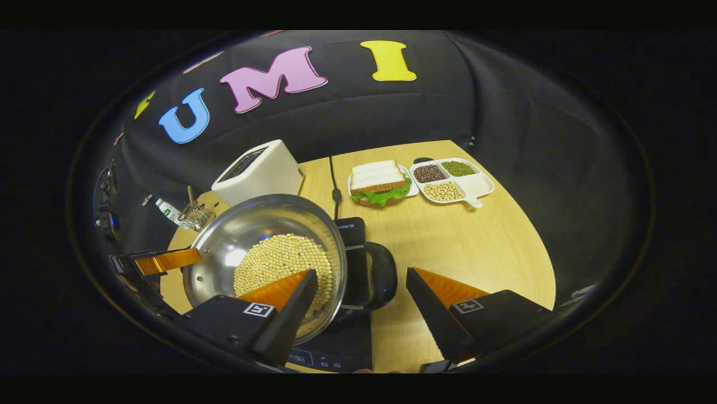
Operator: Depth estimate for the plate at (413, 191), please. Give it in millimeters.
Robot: 280 mm
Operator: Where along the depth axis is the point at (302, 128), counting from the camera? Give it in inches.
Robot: 20.0 in
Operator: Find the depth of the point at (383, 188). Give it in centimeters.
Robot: 26.4 cm
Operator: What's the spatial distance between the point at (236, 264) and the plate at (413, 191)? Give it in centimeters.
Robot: 32.2 cm
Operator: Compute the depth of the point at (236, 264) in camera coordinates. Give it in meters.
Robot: 0.194 m
